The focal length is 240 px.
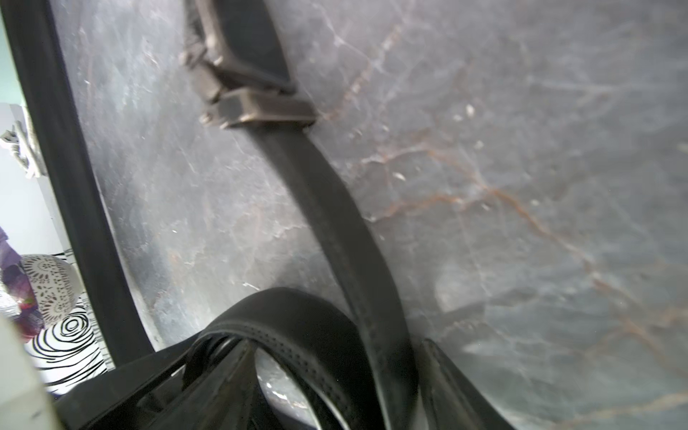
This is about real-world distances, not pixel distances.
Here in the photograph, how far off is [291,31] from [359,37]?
0.029 metres

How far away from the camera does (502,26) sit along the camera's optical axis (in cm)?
6.3

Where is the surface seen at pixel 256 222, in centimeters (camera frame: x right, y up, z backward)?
(-4.5, -0.4, -13.0)

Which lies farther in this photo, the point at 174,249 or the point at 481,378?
the point at 174,249

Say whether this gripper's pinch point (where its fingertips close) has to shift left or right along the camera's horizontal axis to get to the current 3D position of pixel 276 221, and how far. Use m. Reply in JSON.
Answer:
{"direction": "left", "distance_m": 0.033}

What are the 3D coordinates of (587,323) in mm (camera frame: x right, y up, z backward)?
(72, -30, -69)

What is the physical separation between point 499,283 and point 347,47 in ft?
0.298

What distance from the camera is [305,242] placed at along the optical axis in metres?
0.117

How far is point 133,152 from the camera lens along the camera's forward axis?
0.632 ft

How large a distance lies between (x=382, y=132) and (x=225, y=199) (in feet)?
0.322

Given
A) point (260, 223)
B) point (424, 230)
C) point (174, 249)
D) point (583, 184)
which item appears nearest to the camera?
point (583, 184)

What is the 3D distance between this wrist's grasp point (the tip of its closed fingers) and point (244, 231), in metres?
0.080

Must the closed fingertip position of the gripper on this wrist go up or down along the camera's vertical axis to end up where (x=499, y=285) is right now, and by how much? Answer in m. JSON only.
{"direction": "up", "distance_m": 0.028}

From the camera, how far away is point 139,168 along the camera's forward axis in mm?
193

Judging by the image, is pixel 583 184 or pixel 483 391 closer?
pixel 583 184

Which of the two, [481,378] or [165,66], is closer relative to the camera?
[481,378]

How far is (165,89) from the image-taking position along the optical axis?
14.7 cm

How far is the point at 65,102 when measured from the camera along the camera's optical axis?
0.798ft

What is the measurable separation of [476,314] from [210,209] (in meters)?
0.148

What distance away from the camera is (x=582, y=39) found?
57 mm

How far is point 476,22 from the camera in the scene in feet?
0.215

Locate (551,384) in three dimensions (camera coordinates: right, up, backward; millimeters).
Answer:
(69, -52, -78)

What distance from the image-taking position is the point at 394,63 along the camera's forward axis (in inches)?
3.08

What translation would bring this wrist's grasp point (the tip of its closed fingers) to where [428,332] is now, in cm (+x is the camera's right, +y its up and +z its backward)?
(3.6, 0.5, -0.4)

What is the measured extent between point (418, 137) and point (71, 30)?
315 mm

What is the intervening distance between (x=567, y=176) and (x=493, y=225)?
0.021 meters

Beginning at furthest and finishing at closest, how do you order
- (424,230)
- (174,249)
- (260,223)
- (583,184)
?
(174,249)
(260,223)
(424,230)
(583,184)
